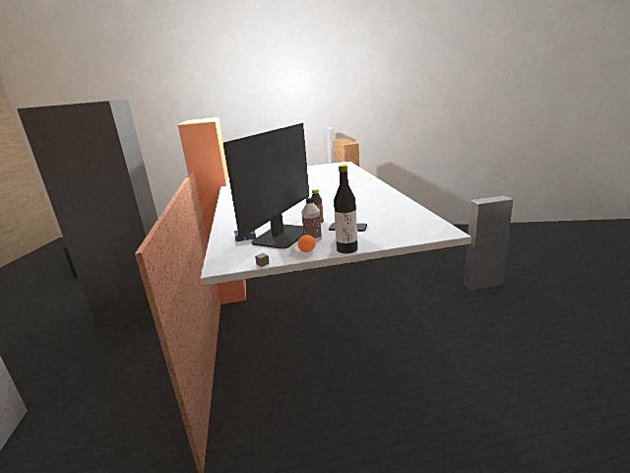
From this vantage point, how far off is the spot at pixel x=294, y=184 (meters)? About 1.53 meters.
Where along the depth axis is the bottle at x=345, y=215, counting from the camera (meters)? About 1.23 meters.
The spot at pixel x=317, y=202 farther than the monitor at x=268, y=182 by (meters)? About 0.21 meters.
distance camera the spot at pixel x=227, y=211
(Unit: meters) About 1.87 meters.
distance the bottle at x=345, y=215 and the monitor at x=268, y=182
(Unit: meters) About 0.32 meters.
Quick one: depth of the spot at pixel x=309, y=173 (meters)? About 2.53 meters.
